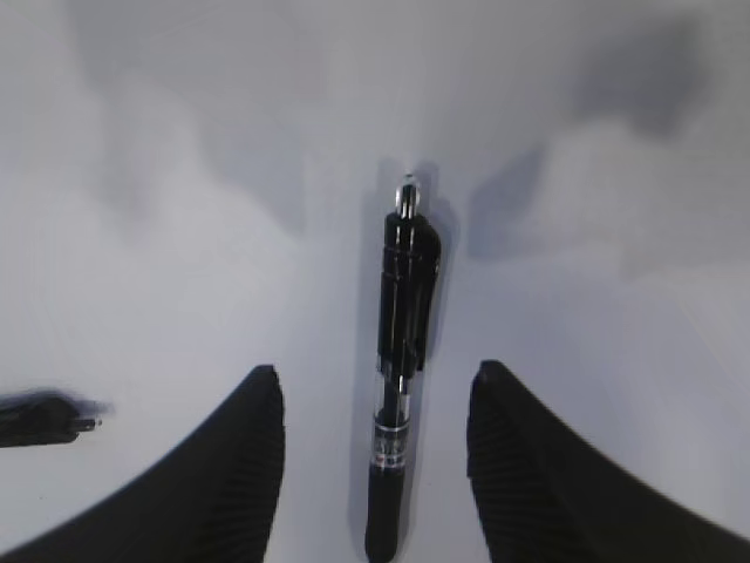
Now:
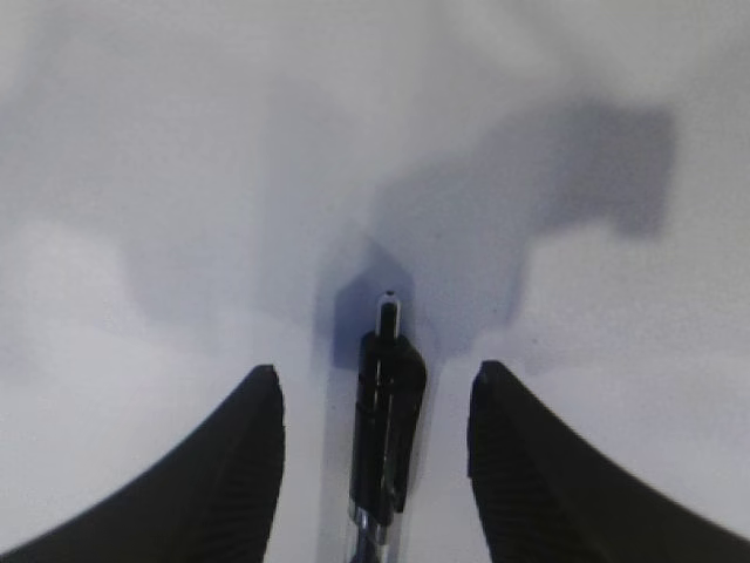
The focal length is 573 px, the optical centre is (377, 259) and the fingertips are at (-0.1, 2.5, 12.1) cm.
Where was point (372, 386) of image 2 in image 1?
[394, 254]
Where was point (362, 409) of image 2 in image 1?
[387, 277]
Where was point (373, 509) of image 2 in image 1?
[396, 362]
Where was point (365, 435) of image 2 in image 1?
[389, 299]
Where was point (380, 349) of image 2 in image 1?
[400, 221]
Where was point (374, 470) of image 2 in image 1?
[397, 328]
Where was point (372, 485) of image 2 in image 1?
[395, 341]
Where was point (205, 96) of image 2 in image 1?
out of view
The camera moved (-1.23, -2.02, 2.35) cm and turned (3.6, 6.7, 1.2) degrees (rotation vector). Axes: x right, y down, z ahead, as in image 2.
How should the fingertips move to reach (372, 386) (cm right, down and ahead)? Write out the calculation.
Same point in image 1: (394, 254)
Lens distortion: small
Corrected for the turn = (394, 254) rotated by (-3.6, -6.7, -1.2) degrees = (327, 290)
Shift in y = 290 - 386 = -96 px
Pixels from centre = 290 - 259 = 31 px
Depth = (focal length × move down - pixels from centre × move ahead) / shift = (573 × (-2.02) - 31 × 2.35) / (-96) = (-1157.46 - 72.85) / (-96) = -1230.31 / (-96) = 12.8 cm
Right of the camera = (x - centre x) × depth / focal length = (372 - 377) × 12.8 / 573 = -0.1 cm
Down from the camera = (y - centre y) × depth / focal length = (386 - 259) × 12.8 / 573 = 2.8 cm
Offset = (right, down, depth) - fingertips = (-0.1, 2.8, 12.8) - (-0.1, 2.5, 12.1) = (0.0, 0.3, 0.7) cm
Between the fingers? maybe
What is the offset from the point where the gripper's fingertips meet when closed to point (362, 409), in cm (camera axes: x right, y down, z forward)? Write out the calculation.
Same point in image 1: (387, 277)
Lens distortion: small
Corrected for the turn = (387, 277) rotated by (-3.6, -6.7, -1.2) degrees = (320, 314)
Shift in y = 314 - 409 = -95 px
Pixels from centre = 314 - 259 = 55 px
Depth = (focal length × move down - pixels from centre × move ahead) / shift = (573 × (-2.02) - 55 × 2.35) / (-95) = (-1157.46 - 129.25) / (-95) = -1286.71 / (-95) = 13.5 cm
Right of the camera = (x - centre x) × depth / focal length = (362 - 377) × 13.5 / 573 = -0.4 cm
Down from the camera = (y - centre y) × depth / focal length = (409 - 259) × 13.5 / 573 = 3.5 cm
Offset = (right, down, depth) - fingertips = (-0.4, 3.5, 13.5) - (-0.1, 2.5, 12.1) = (-0.3, 1.0, 1.4) cm
Between the fingers? maybe
